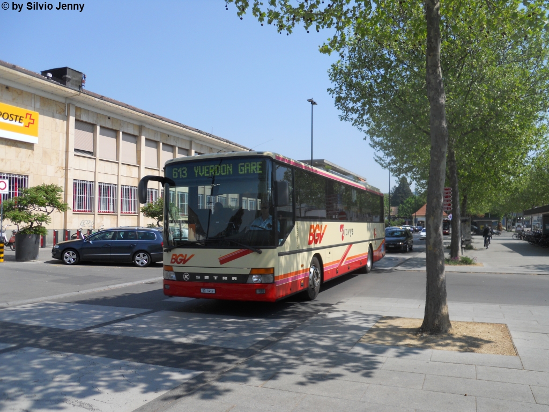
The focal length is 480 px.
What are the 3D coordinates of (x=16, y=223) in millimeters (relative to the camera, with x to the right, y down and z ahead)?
(-10358, 701, 19375)

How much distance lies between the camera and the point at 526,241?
46375 millimetres

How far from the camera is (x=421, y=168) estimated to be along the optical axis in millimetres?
30312

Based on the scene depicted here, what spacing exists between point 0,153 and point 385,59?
21.0 m

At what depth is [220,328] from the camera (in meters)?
8.09

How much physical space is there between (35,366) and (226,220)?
4.07 meters

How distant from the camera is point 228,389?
16.5 ft

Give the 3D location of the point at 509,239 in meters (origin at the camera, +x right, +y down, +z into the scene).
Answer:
(26.16, 3.73, 53.62)

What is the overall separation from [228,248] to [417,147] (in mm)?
16543

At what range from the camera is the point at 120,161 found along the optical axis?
116 ft

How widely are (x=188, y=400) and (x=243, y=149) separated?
164ft

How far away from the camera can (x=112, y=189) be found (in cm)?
3481

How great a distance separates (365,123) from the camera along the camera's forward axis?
21.1m

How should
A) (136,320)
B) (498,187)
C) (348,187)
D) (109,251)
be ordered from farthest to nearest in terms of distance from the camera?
(498,187), (109,251), (348,187), (136,320)

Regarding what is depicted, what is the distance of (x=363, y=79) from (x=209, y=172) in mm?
12675

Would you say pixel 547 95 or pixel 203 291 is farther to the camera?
pixel 547 95

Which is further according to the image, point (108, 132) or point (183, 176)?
point (108, 132)

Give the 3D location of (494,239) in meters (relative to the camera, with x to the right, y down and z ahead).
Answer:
(24.68, 3.76, 54.03)

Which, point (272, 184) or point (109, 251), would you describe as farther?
point (109, 251)

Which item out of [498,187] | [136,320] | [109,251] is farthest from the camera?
[498,187]

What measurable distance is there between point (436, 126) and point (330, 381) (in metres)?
4.35

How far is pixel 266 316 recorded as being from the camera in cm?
923

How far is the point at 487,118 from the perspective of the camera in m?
20.4
